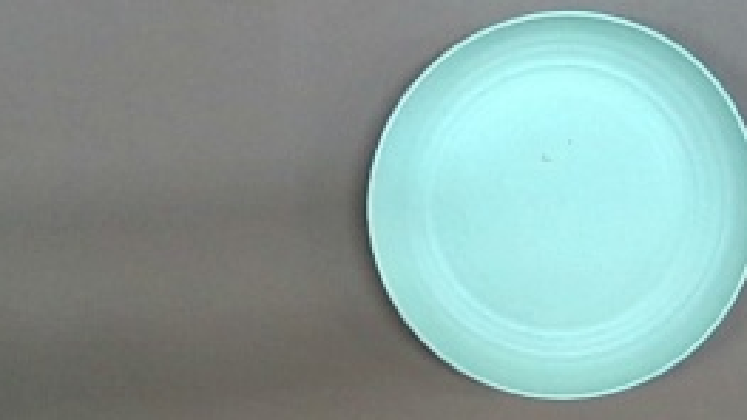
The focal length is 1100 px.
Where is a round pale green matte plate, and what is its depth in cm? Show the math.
Position in the image: (566, 174)
Edge pixels: (563, 12), (563, 398)
Apparent size = 398 - 12 = 386 px
Actual size ≈ 22.4 cm
Distance from the camera = focal length × actual size / apparent size = 1100 × 22.4 / 386 = 63.8 cm
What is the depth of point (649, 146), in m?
0.637
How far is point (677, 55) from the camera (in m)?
0.620
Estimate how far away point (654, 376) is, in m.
0.659
